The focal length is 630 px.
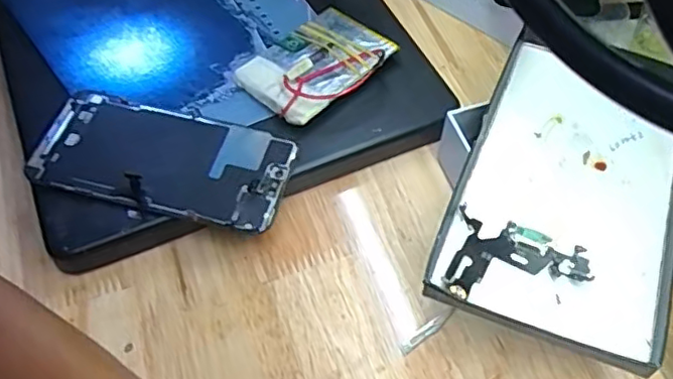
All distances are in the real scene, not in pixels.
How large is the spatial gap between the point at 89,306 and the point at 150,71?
0.149 meters

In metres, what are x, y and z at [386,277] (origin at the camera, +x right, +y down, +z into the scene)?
(0.028, 0.050, 0.360)

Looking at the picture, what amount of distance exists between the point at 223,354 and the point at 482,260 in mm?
141

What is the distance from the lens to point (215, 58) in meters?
0.418

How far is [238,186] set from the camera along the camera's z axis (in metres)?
0.364

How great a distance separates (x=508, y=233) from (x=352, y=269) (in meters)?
0.093

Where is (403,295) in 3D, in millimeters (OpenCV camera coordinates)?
(38, 59, 354)

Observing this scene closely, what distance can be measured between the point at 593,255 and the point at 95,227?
260mm

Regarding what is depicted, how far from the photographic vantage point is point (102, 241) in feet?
1.140

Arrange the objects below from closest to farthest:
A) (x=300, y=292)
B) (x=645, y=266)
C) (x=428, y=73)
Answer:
1. (x=645, y=266)
2. (x=300, y=292)
3. (x=428, y=73)

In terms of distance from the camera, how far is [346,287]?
35.6 centimetres

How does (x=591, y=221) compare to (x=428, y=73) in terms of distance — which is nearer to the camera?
(x=591, y=221)

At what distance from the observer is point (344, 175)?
39.8 cm

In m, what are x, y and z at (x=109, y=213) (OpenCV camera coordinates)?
(-0.123, 0.012, 0.356)

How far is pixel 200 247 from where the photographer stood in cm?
37.2

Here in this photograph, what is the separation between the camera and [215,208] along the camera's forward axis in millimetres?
359

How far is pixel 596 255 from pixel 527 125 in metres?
0.090

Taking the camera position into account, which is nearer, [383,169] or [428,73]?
[383,169]

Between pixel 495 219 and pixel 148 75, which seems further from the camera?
pixel 148 75

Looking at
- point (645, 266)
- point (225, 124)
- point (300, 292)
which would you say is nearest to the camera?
point (645, 266)

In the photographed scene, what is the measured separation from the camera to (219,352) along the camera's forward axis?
336 mm

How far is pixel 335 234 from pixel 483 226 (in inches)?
3.65

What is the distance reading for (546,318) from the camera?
29.6 cm
